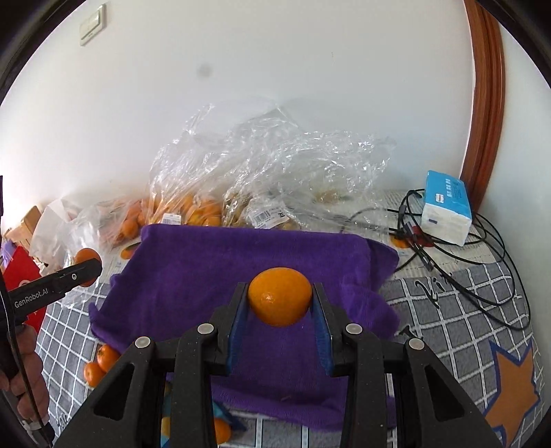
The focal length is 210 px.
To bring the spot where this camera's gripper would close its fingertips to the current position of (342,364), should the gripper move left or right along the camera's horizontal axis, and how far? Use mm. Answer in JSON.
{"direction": "right", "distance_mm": 21}

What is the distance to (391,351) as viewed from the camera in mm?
65

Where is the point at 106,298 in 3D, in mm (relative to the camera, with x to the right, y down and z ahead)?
(-245, 90, 216)

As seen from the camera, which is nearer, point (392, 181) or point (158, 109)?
point (158, 109)

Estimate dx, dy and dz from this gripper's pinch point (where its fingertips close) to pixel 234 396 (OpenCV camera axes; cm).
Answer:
(-3.9, 9.9, 0.8)

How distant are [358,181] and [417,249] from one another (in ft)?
0.457

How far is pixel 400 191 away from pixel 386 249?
20.2 cm

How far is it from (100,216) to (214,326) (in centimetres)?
42.4

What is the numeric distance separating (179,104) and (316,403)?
0.476m

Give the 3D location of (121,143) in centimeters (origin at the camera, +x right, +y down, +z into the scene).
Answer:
(-35.3, -20.4, 34.3)

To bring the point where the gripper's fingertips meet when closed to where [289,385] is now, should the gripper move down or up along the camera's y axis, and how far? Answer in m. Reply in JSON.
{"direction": "down", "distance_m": 0.107}

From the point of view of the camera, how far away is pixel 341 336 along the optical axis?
0.243ft

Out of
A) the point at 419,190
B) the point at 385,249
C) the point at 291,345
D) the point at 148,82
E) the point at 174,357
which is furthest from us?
the point at 419,190

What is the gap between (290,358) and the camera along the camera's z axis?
0.186 m

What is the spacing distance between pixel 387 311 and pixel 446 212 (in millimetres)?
194

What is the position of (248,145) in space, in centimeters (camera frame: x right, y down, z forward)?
(-5.1, -14.6, 32.6)

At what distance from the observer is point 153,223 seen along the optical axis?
0.321 m

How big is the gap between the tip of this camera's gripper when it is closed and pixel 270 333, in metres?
0.106

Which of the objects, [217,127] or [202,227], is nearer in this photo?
[202,227]

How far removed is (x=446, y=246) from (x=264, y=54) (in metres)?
0.422

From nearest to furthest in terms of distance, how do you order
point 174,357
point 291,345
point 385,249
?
point 174,357 → point 291,345 → point 385,249

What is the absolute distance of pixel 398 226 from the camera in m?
0.307

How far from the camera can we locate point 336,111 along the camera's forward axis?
0.310 m

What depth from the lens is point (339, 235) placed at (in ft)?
0.845

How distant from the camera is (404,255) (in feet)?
0.865

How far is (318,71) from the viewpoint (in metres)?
0.267

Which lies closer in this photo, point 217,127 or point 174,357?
point 174,357
